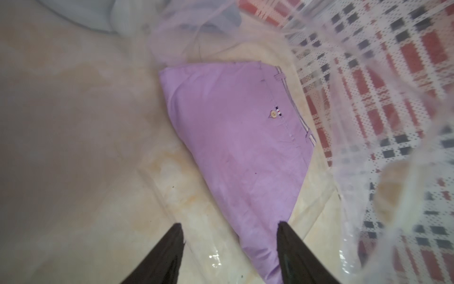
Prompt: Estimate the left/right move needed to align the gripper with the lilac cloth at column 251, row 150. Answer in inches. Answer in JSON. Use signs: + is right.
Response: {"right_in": 1.4}

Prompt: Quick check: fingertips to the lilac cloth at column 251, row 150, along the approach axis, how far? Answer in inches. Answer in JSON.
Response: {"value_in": 6.3}

